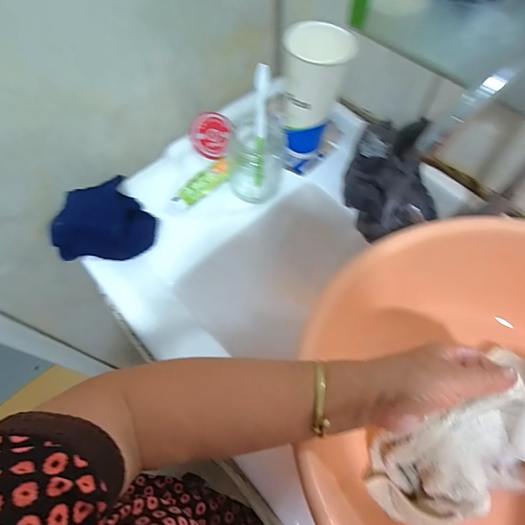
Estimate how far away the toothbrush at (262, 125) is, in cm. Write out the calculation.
Edges: (263, 63), (255, 184)
True size parallel to the image plane ≈ 16.2 cm
Size in the image = √((263 − 255)² + (184 − 63)²) = 121 px
Focal length ≈ 340 px
Depth = focal length × true size ÷ size in the image = 340 × 16.2 ÷ 121 = 45.5 cm
